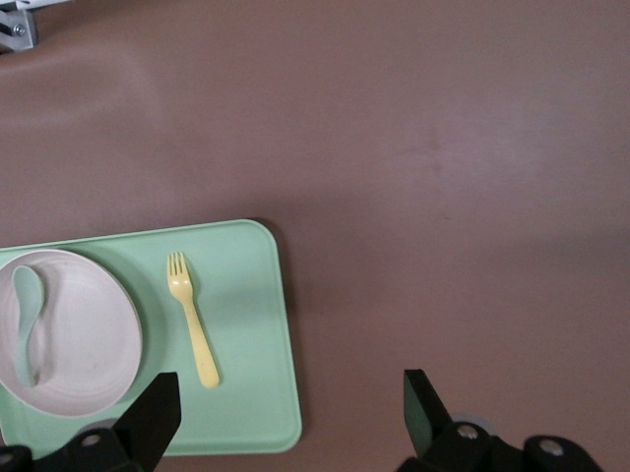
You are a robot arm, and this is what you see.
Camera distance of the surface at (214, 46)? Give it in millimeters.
386 millimetres.
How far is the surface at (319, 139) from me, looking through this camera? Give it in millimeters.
386 millimetres.
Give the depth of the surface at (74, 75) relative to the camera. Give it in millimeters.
408 millimetres.
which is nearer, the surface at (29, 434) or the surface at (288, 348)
The surface at (288, 348).
